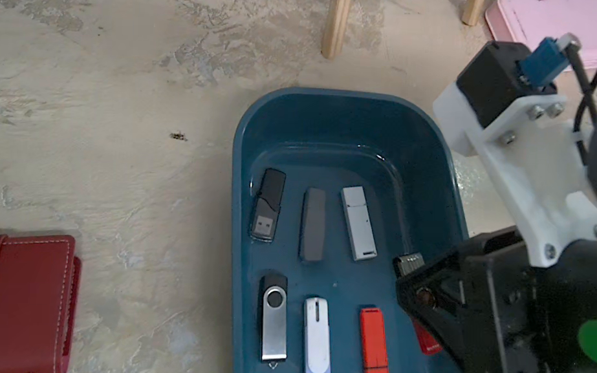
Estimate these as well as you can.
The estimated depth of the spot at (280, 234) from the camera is thirty-four centimetres.
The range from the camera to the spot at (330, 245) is thirty-four centimetres.
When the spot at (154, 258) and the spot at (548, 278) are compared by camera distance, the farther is the spot at (154, 258).
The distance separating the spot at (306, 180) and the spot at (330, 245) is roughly five centimetres.
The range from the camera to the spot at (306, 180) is thirty-six centimetres.
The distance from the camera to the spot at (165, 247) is thirty-two centimetres.
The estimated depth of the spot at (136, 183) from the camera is thirty-three centimetres.
